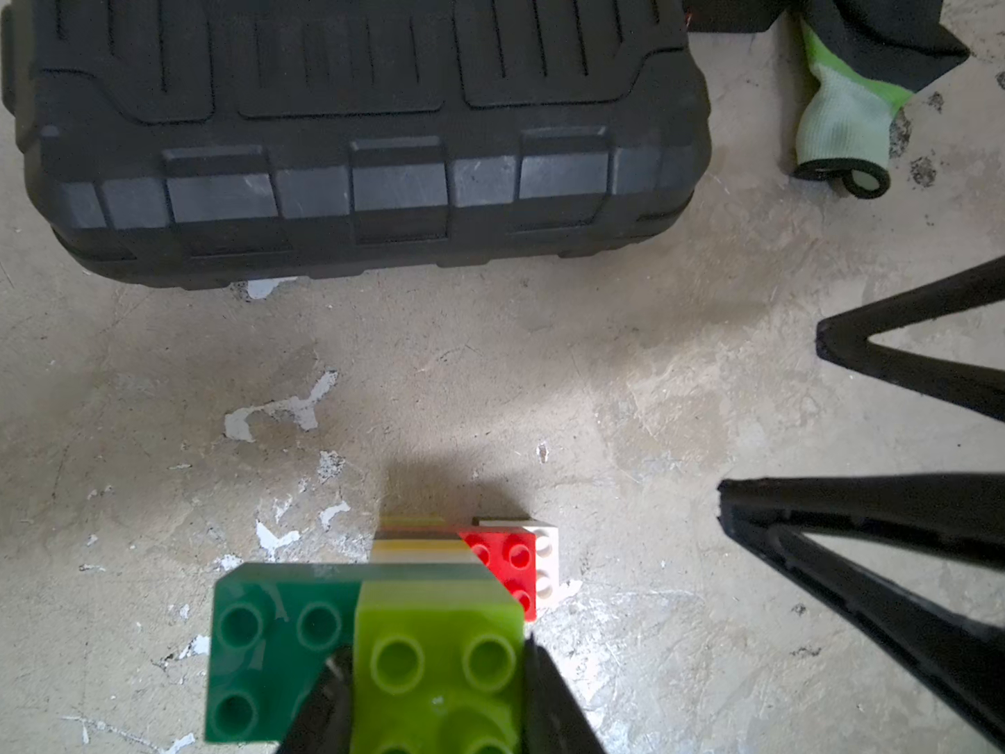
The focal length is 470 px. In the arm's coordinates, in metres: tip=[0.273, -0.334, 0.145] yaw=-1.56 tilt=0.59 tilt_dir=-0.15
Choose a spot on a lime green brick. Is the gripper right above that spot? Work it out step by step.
Lime green brick: at (437, 707)
Where the gripper would land: (443, 673)
Offset right in the image ≈ -0.002 m
Offset up in the image ≈ 0.000 m
Image right, in the arm's axes = (cos(yaw), sin(yaw)) = (cos(-1.56), sin(-1.56)) = (0.011, -1.000)
Image up, in the arm's axes = (-sin(yaw), cos(yaw)) = (1.000, 0.011)
Move = offset right × image right + offset up × image up = -0.002 × (0.011, -1.000) + 0.000 × (1.000, 0.011) = (0.000, 0.002) m
New position = tip + move = (0.273, -0.334) + (0.000, 0.002) = (0.273, -0.332) m
Length of the move = √(0.000² + 0.002²) = 0.002 m
Lined up (within 0.02 m)? 0.002 < 0.02, so yes
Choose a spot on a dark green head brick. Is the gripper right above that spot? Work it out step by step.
Dark green head brick: at (271, 649)
Where the gripper would land: (443, 673)
Offset right in the image ≈ -0.036 m
Offset up in the image ≈ 0.003 m
Image right, in the arm's axes = (cos(yaw), sin(yaw)) = (cos(-1.56), sin(-1.56)) = (0.011, -1.000)
Image up, in the arm's axes = (-sin(yaw), cos(yaw)) = (1.000, 0.011)
Move = offset right × image right + offset up × image up = -0.036 × (0.011, -1.000) + 0.003 × (1.000, 0.011) = (0.003, 0.036) m
New position = tip + move = (0.273, -0.334) + (0.003, 0.036) = (0.276, -0.298) m
Length of the move = √(0.003² + 0.036²) = 0.036 m
Lined up (within 0.02 m)? 0.036 ≥ 0.02, so no
